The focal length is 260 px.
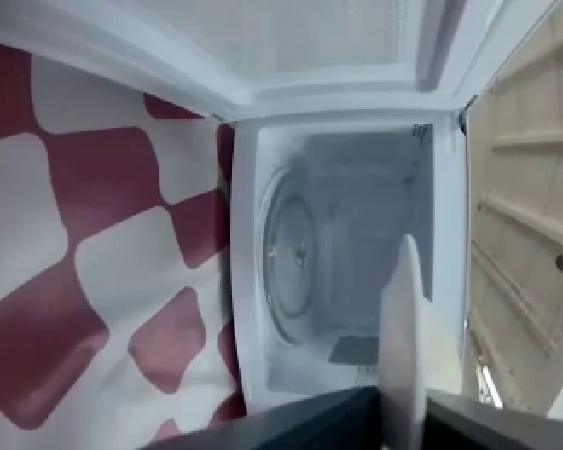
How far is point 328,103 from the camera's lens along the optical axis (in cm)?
23.2

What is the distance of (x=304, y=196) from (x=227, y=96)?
0.212 m

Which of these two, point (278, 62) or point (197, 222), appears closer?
point (278, 62)

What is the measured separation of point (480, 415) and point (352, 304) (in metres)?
0.458

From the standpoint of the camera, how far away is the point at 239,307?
286 mm

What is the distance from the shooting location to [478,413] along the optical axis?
0.050 metres

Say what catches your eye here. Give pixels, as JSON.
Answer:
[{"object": "dish", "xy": [401, 324]}]

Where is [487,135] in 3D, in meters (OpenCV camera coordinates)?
(3.938, -2.014, 4.006)

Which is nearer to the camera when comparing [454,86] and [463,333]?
[454,86]

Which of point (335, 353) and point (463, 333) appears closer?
point (463, 333)

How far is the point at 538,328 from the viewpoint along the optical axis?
2.280 m

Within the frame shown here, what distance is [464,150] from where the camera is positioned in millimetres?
201

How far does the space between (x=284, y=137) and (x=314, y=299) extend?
27.9 cm

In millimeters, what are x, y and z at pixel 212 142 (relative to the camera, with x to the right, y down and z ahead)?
(-78, -90, 295)

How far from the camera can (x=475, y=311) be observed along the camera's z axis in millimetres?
4272

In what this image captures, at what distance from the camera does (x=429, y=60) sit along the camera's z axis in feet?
0.472

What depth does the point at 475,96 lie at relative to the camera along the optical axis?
0.159m

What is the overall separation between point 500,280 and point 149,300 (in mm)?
5318
